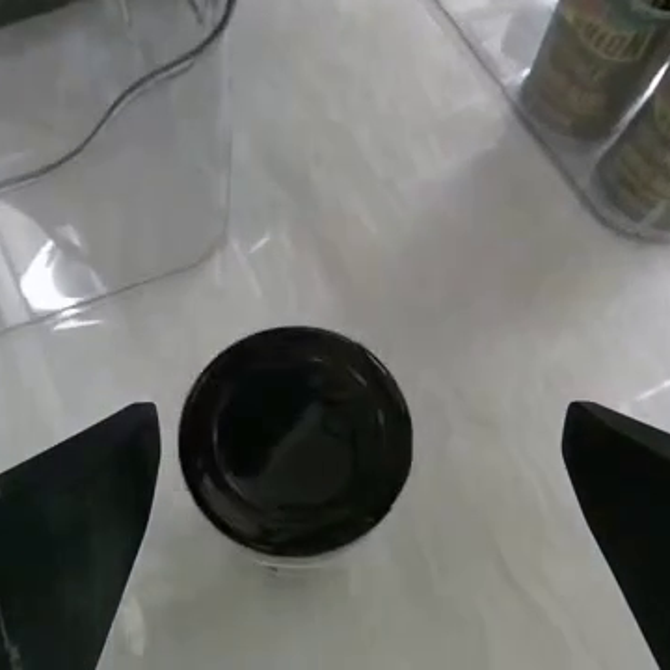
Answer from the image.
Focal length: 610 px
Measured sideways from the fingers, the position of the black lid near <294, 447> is 1.5cm left.
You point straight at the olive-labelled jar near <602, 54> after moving 9.7cm right and 7.5cm up.
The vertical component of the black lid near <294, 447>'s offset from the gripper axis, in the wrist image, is 0.5cm down.
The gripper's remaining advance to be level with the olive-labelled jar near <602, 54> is 15.5cm.
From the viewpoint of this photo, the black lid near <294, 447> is 11.4cm away.
